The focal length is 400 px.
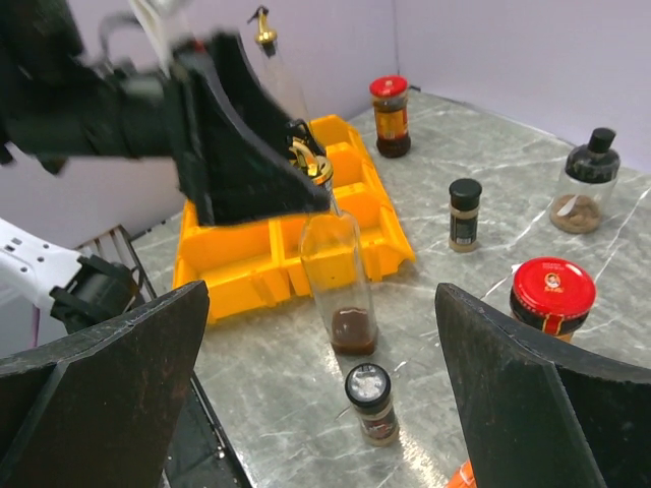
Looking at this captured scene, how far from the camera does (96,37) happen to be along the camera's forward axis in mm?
593

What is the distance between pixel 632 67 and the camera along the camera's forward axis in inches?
22.44

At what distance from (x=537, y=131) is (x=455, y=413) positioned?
1.844 ft

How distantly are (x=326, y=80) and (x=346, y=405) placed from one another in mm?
679

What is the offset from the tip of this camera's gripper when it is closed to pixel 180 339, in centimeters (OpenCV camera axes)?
(-4.2, 1.2, -2.5)

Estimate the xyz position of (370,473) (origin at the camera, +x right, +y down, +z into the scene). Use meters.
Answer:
(0.038, 0.230, 0.395)

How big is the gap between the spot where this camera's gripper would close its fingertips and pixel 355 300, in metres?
0.265

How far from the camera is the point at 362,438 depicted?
0.419 meters

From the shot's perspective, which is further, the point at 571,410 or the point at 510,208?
the point at 510,208

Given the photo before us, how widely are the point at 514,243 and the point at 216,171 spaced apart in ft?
1.516

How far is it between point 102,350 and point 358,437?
0.391 m

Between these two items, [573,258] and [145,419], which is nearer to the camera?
[145,419]

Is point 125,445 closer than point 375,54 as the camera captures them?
Yes

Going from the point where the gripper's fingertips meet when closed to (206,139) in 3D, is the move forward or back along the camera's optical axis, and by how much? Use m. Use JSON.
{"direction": "forward", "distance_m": 0.079}

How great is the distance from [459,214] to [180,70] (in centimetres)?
40.3

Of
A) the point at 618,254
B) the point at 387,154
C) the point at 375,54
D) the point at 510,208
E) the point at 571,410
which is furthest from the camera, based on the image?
the point at 375,54

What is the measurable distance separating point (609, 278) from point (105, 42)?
78.0 centimetres

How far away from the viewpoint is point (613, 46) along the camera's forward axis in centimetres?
57.6

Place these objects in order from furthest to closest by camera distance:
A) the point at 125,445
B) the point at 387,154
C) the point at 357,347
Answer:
1. the point at 387,154
2. the point at 357,347
3. the point at 125,445

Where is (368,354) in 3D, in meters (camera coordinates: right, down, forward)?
(0.043, 0.136, 0.484)

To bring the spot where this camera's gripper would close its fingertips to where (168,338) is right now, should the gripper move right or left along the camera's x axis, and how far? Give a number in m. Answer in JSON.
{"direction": "left", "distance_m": 0.042}

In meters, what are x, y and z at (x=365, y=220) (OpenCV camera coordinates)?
(0.050, -0.034, 0.621)

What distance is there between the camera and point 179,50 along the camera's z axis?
227 mm

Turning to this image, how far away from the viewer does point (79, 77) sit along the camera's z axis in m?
0.238

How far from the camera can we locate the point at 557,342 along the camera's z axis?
0.292 feet

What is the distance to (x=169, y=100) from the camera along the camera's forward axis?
8.48 inches

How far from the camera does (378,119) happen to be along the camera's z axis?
28.21 inches
